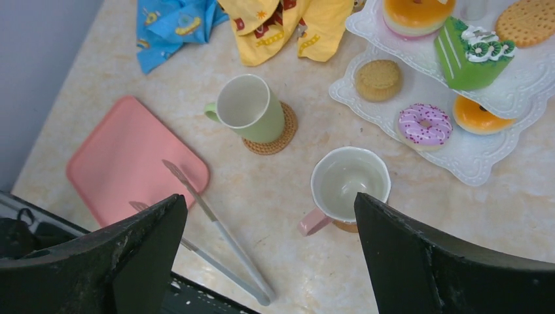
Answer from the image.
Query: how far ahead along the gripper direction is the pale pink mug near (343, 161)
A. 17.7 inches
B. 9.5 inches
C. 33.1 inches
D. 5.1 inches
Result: D. 5.1 inches
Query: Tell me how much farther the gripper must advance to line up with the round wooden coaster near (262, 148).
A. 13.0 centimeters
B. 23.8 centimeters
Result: B. 23.8 centimeters
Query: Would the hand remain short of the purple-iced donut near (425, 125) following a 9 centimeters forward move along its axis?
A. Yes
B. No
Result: A. Yes
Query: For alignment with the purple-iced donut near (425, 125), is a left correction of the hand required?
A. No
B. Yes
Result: A. No
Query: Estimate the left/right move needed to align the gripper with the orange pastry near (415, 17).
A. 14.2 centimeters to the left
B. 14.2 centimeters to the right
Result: B. 14.2 centimeters to the right
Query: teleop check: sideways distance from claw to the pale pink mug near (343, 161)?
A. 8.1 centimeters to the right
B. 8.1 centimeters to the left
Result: A. 8.1 centimeters to the right
